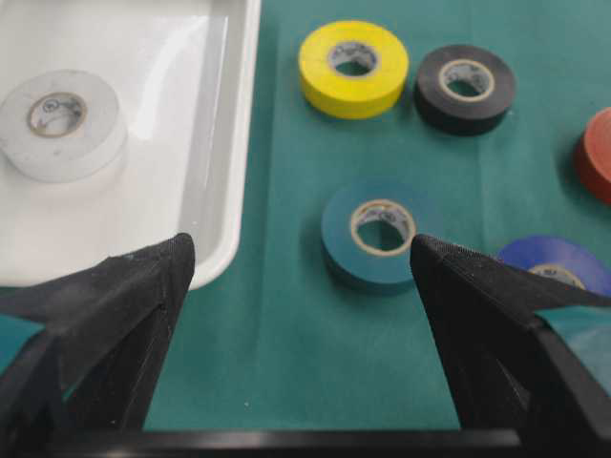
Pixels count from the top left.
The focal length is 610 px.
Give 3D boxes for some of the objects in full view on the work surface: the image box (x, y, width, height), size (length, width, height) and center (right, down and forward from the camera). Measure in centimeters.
black tape roll: [414, 45, 102, 90], [6.7, 6.3, 1.8], [10.7, -9.3, 41.3] cm
yellow tape roll: [299, 21, 110, 98], [7.4, 7.2, 1.8], [3.2, -10.9, 41.9] cm

